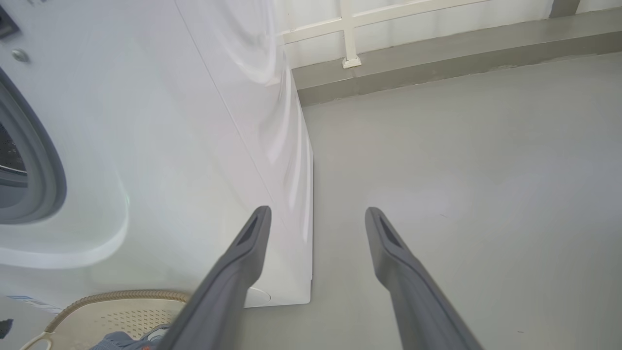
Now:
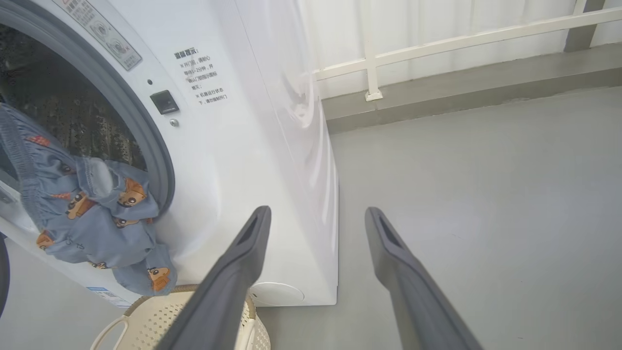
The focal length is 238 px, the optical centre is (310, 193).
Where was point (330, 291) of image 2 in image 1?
[301, 288]
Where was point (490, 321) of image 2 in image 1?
[486, 314]
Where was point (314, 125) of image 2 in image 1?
[276, 85]
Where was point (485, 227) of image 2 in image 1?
[476, 205]
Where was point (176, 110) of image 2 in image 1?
[14, 30]
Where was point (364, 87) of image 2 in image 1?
[341, 53]
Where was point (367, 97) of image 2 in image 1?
[344, 64]
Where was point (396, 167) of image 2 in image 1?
[376, 141]
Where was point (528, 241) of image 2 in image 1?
[523, 220]
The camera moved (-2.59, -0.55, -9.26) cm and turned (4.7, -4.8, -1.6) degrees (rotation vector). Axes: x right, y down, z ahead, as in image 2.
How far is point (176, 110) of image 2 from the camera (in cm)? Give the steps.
In image 1: (14, 30)
Lens distortion: too large to triangulate
Depth ≈ 24.9 cm
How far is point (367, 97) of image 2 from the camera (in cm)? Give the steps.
In image 1: (344, 64)
Lens distortion: small
Corrected for the turn = (344, 64) rotated by (-4.7, 4.8, 1.6) degrees = (366, 88)
Shift in y = 88 - 97 = -9 px, too small to triangulate
Depth ≈ 111.4 cm
